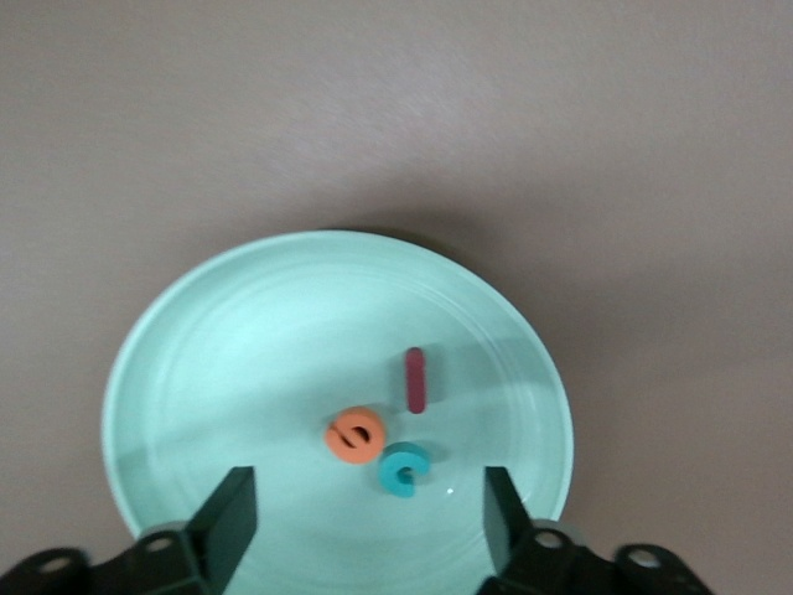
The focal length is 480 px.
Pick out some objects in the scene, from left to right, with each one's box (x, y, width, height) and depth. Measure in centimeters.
- turquoise plate: [103, 232, 469, 363], 20.9 cm
- blue letter c: [378, 443, 52, 55], 21.5 cm

